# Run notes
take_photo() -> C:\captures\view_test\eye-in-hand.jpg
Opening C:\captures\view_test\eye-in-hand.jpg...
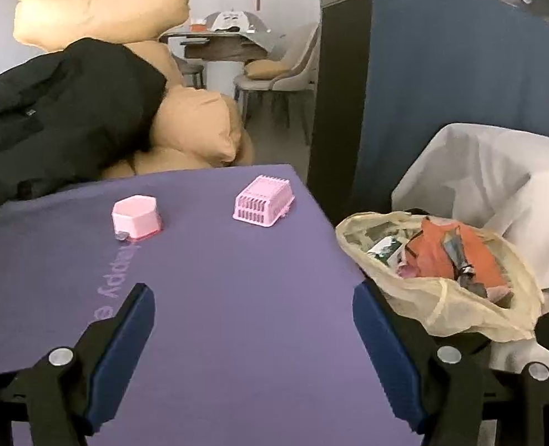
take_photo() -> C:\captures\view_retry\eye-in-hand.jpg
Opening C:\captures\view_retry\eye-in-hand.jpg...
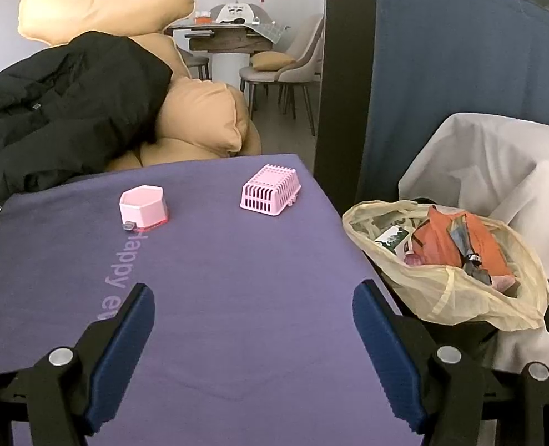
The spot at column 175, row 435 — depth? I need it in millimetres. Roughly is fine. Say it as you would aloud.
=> one hundred ninety-five millimetres
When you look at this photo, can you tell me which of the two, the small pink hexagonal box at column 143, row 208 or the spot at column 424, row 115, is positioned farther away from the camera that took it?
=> the spot at column 424, row 115
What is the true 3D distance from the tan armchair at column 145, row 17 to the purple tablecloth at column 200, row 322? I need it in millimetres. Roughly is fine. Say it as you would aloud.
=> one thousand seventy-one millimetres
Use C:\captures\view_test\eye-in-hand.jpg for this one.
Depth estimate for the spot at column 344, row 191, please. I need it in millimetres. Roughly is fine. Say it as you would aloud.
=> six hundred ninety-four millimetres
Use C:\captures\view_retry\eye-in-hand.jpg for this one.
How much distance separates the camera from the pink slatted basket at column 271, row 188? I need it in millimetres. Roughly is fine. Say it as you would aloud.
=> four hundred thirty-four millimetres
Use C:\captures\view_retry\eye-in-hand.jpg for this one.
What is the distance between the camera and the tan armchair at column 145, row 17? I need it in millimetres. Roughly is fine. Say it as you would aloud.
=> nine hundred thirty-two millimetres
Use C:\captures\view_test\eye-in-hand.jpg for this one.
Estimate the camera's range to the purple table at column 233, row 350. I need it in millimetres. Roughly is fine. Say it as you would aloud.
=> two hundred seventy-one millimetres
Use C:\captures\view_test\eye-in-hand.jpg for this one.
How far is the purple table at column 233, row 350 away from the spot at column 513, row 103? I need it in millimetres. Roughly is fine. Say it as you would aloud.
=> six hundred ninety-three millimetres
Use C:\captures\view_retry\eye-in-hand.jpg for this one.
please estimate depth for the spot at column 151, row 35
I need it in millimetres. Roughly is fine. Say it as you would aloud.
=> nine hundred seventy-seven millimetres
